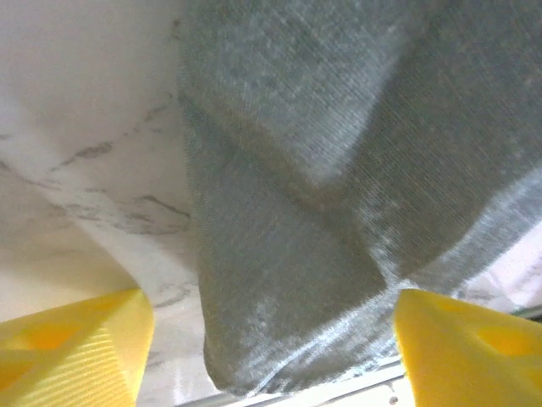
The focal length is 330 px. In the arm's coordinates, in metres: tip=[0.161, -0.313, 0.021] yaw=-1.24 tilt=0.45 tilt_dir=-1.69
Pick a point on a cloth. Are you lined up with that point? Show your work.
Cloth: pixel (364, 137)
Going straight down, the gripper lands at: (259, 276)
Error right in the image ≈ 0.019 m
Error up in the image ≈ 0.050 m
Image right, in the arm's axes = (cos(yaw), sin(yaw)) = (cos(-1.24), sin(-1.24)) = (0.325, -0.946)
Image up, in the arm's axes = (-sin(yaw), cos(yaw)) = (0.946, 0.325)
Move = error right * image right + error up * image up = 0.019 * (0.325, -0.946) + 0.050 * (0.946, 0.325) = (0.053, -0.002) m
New position = tip + move = (0.161, -0.313) + (0.053, -0.002) = (0.214, -0.315) m
Distance to move = sqrt(0.053^2 + (-0.002)^2) = 0.053 m
Lined up (within 0.02 m)? 0.053 >= 0.02, so no
